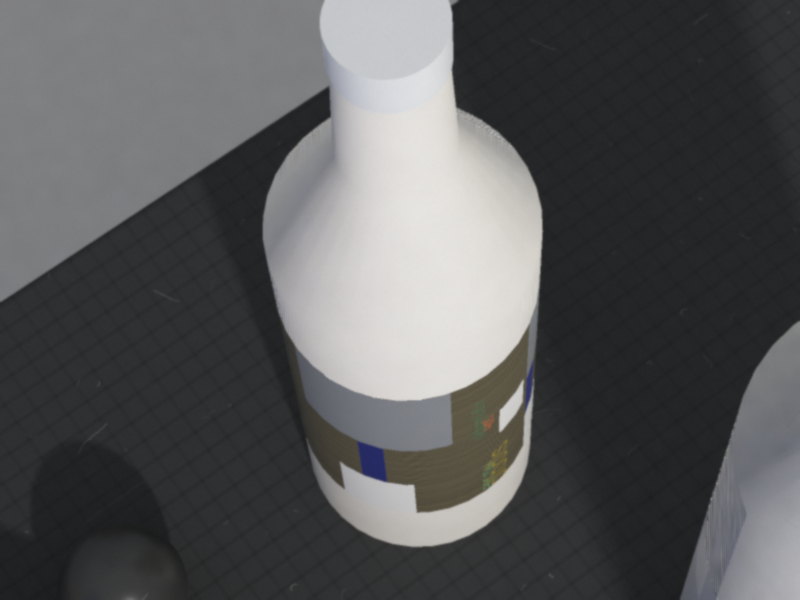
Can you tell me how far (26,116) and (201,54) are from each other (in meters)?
0.123

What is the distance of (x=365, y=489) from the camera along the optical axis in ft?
2.450

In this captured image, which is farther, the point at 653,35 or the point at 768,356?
the point at 653,35

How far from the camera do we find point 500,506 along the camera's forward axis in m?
0.793

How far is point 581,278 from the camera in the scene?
2.725 feet

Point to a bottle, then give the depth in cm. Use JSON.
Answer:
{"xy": [406, 283], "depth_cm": 60.5}

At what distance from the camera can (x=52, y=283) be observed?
2.744 ft

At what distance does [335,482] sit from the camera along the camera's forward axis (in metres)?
0.764

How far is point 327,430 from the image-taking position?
0.712 meters

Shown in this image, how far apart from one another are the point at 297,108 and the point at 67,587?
0.204 meters

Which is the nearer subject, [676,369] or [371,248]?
[371,248]

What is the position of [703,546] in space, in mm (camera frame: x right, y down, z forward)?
(83, 67, 640)

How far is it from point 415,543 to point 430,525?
0.071ft

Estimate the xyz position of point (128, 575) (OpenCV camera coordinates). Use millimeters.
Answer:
(-87, 88, 752)

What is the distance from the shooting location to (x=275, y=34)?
61.76 inches

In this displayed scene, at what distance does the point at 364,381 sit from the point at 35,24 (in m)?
0.981

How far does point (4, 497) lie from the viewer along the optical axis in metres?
0.807

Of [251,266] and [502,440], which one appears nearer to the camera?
[502,440]
